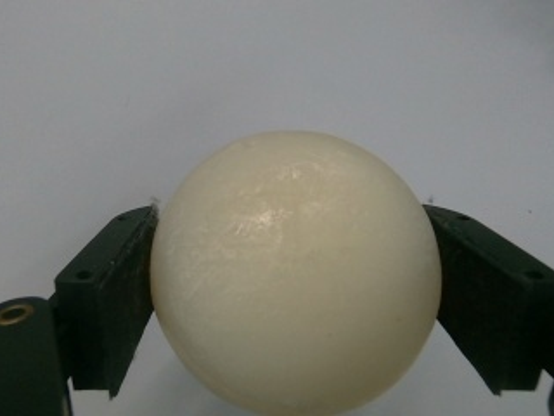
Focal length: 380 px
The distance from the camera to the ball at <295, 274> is 2.8 inches.
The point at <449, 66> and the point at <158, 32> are 7.3 inches apart.
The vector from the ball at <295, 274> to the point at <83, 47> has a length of 9.3 inches.
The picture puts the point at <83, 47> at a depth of 9.1 inches.
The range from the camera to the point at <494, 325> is 3.0 inches.
